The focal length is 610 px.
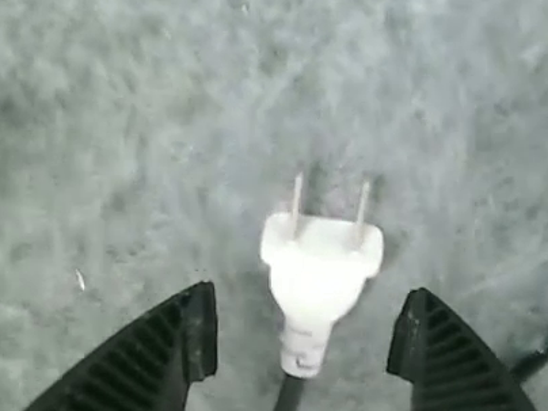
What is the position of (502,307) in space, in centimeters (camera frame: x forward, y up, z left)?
(14.1, -2.3, -5.2)

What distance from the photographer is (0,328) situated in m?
0.142

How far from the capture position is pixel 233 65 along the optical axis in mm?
116

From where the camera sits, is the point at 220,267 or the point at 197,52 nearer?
the point at 197,52

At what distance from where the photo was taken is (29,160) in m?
0.124

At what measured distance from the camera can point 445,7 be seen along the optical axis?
0.112 meters

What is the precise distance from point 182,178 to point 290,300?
35 mm

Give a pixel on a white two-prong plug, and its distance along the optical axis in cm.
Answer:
[320, 259], 13.0 cm

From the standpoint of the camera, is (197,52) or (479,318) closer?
(197,52)

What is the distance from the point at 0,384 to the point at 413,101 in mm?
117

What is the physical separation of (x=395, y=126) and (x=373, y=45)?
0.66 inches

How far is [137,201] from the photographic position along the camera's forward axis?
128 mm

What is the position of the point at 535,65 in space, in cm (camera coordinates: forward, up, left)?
(11.6, 2.6, -4.9)

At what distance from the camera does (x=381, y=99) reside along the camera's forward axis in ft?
0.391

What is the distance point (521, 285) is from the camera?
13.8 centimetres

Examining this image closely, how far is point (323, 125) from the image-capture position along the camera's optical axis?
12.1 cm
